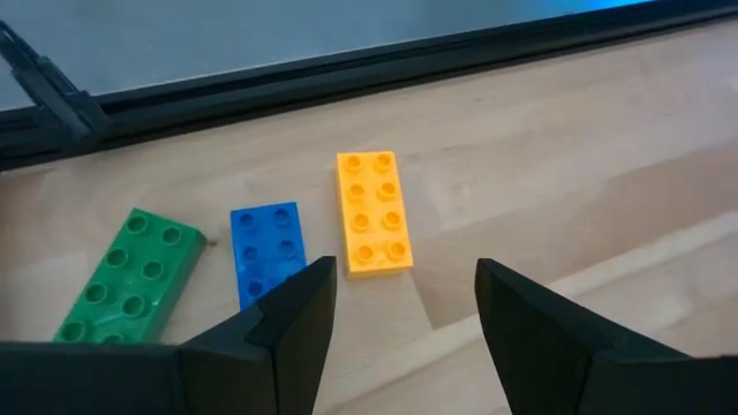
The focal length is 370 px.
To slide the blue block at pixel (268, 250) away from the green block at pixel (125, 277), which way should I push it, right or left, from the camera's view?
right
For a person facing the camera, which one is on their right, the green block at pixel (125, 277) or the blue block at pixel (268, 250)?
the green block
Trimming the image from the bottom edge upward, which of the green block at pixel (125, 277) or the yellow block at pixel (373, 212) stays visible longer?
the yellow block
